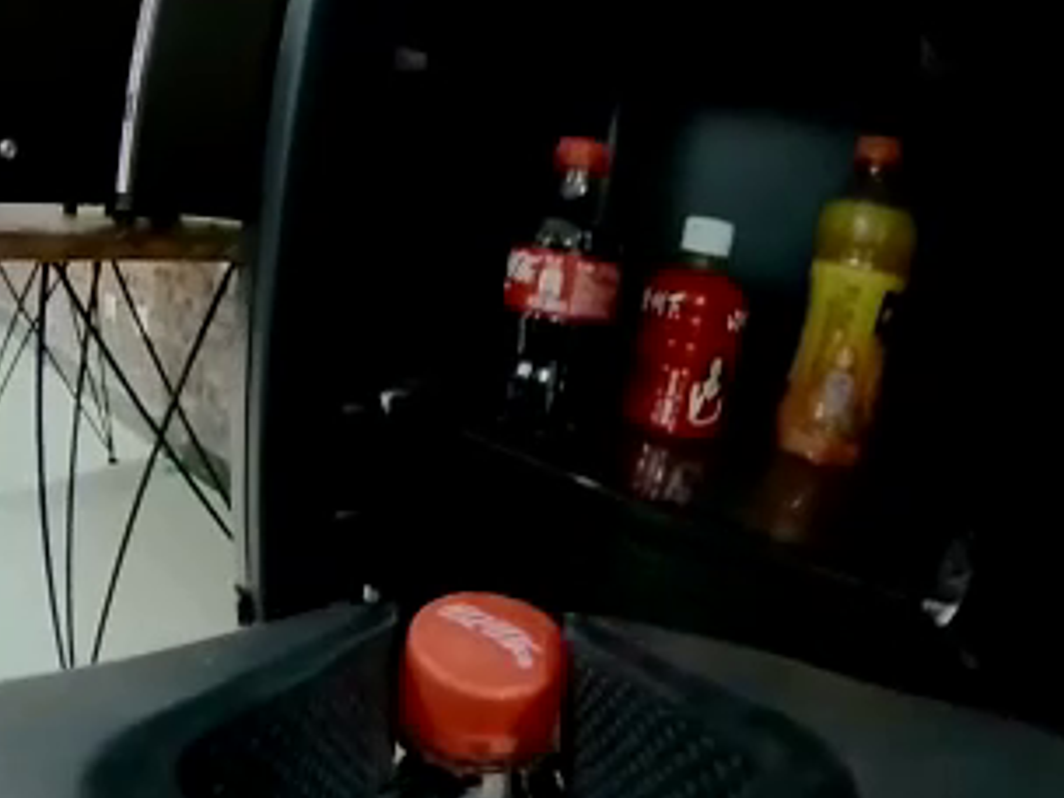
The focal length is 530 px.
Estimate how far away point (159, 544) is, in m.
1.10
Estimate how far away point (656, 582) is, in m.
0.23
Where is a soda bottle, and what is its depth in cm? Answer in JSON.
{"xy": [561, 288], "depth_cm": 26.4}
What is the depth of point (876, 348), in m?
0.29
